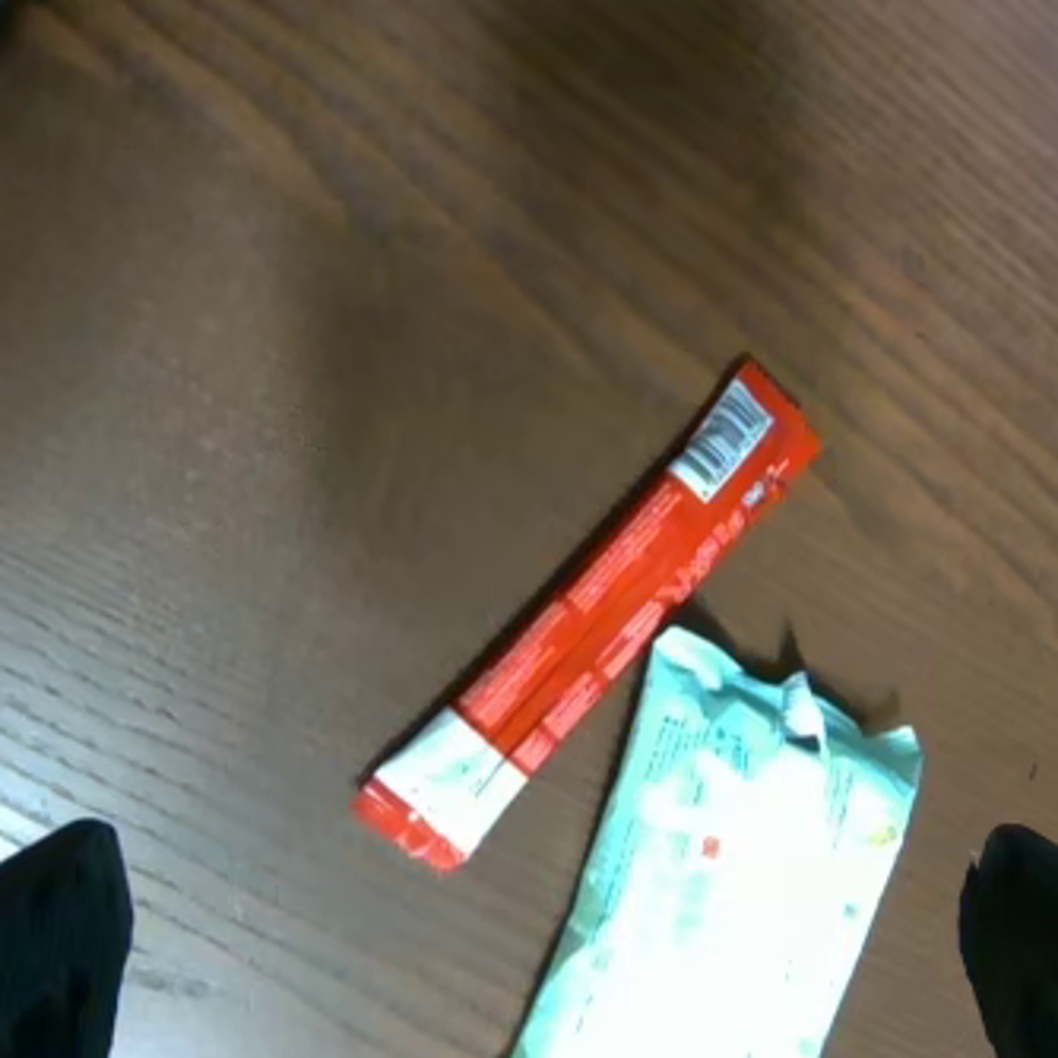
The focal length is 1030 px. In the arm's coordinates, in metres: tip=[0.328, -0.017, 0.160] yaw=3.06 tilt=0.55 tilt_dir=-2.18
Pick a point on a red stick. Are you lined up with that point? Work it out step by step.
Red stick: pixel (597, 612)
Going straight down, the gripper lands at: (337, 657)
Offset right in the picture ≈ 0.064 m
Offset up in the picture ≈ 0.011 m
Picture right, in the arm's axes = (cos(yaw), sin(yaw)) = (cos(3.06), sin(3.06)) = (-0.997, 0.082)
Picture up, in the arm's axes = (-sin(yaw), cos(yaw)) = (-0.082, -0.997)
Move = offset right × picture right + offset up × picture up = 0.064 × (-0.997, 0.082) + 0.011 × (-0.082, -0.997) = (-0.065, -0.006) m
Goal = tip + move = (0.328, -0.017) + (-0.065, -0.006) = (0.263, -0.023) m
Length of the move = √((-0.065)² + (-0.006)²) = 0.065 m
Lined up (within 0.02 m)? 0.065 ≥ 0.02, so no
